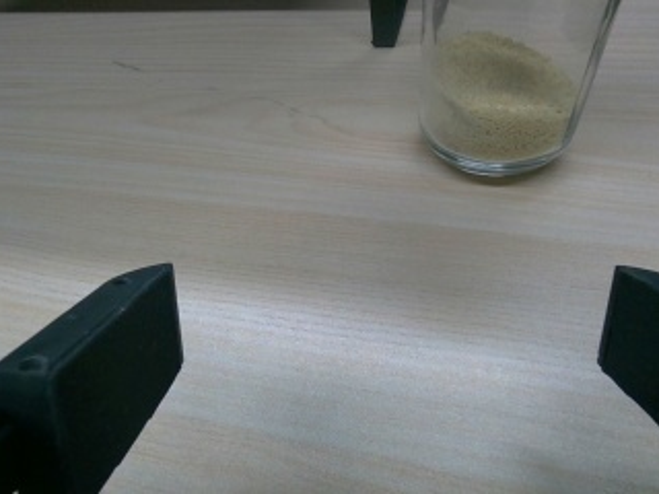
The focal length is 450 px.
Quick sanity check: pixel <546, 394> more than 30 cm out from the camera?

no

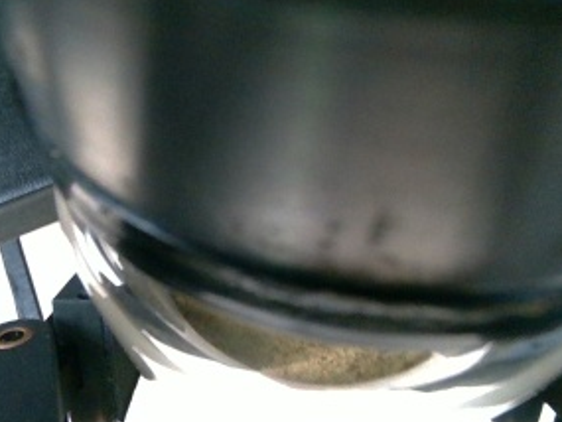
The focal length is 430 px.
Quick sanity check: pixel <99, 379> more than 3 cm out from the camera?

yes

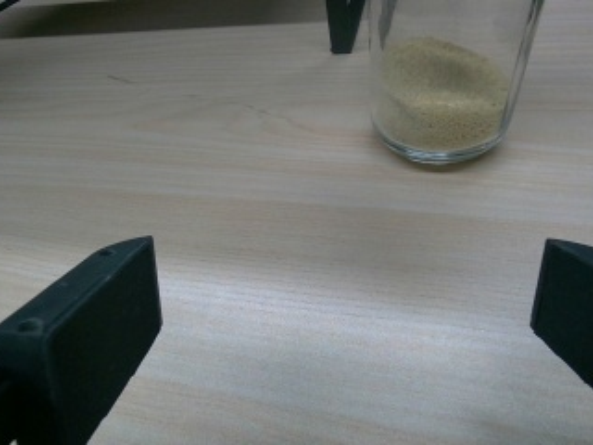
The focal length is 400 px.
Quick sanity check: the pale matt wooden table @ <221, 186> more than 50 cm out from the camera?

no

